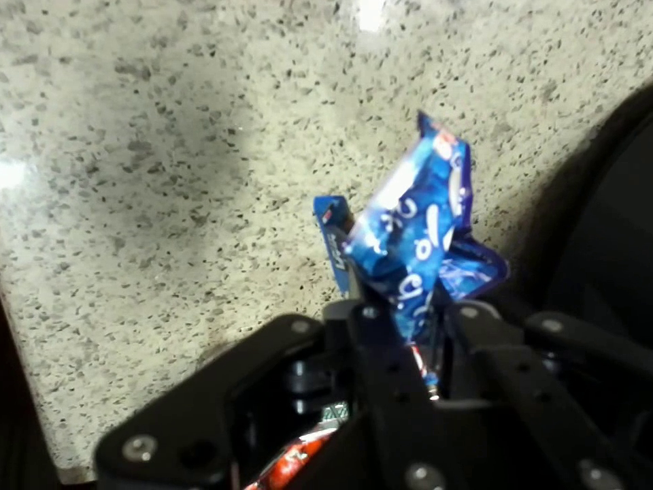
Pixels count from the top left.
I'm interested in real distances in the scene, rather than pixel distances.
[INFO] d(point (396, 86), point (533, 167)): 0.114 meters
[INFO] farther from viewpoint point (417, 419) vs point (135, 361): Point (135, 361)
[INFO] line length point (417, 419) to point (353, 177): 0.184 meters
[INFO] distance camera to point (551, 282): 0.340 meters
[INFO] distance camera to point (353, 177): 0.255 meters
